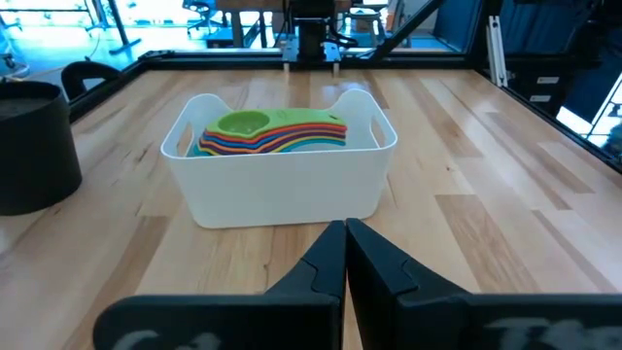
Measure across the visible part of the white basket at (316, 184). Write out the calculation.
True size ≈ 18.0 cm
Edge pixels: (169, 162), (391, 155)
Size in pixels = sqrt((391 - 169)^2 + (162 - 155)^2) = 222 px
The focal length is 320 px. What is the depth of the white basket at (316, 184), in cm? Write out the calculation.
Depth = focal length * true size / size in pixels = 320 * 18.0 / 222 = 25.9 cm
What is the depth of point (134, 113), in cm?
52.8
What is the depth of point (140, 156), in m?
0.410
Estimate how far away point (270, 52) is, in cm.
76.3
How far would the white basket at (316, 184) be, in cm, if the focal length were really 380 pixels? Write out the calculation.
Depth = focal length * true size / size in pixels = 380 * 18.0 / 222 = 30.8 cm
